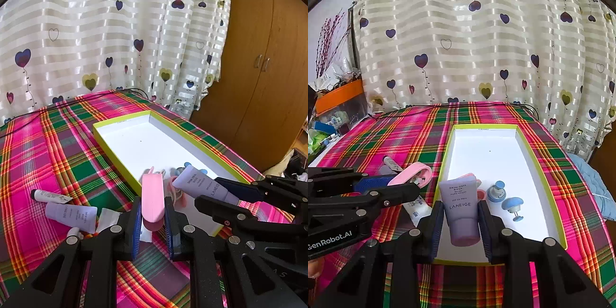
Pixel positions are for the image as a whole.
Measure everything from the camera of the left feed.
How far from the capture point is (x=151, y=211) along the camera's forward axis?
0.105 meters

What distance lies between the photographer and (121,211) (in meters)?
0.182

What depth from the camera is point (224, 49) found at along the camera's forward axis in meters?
0.731

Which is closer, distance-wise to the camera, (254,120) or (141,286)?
(141,286)

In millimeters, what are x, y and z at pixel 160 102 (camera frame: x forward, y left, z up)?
(823, -38, 302)

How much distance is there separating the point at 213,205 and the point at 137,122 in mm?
276

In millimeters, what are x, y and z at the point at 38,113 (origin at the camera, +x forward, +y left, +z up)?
(361, 382, 142)

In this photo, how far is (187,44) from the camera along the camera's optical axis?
2.118ft

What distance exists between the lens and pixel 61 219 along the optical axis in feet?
0.462

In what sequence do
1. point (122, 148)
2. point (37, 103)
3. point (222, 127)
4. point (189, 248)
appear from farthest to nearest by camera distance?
point (222, 127)
point (37, 103)
point (122, 148)
point (189, 248)

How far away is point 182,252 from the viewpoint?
6.3 cm

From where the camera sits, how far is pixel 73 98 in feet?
1.512

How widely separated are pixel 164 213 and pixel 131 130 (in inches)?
9.89

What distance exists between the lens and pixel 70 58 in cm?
38.5

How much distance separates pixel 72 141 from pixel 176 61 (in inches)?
26.39

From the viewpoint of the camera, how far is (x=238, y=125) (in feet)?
2.992

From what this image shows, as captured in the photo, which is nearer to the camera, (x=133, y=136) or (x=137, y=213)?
(x=137, y=213)

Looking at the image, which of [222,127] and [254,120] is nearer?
[254,120]

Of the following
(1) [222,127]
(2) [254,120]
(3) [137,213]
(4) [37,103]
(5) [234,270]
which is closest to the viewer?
(5) [234,270]

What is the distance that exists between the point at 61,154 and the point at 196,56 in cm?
84.1

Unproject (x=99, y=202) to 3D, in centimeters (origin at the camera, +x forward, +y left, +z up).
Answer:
(18.8, 7.7, -6.7)

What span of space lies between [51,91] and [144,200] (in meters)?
0.541

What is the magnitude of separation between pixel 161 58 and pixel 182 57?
0.388ft
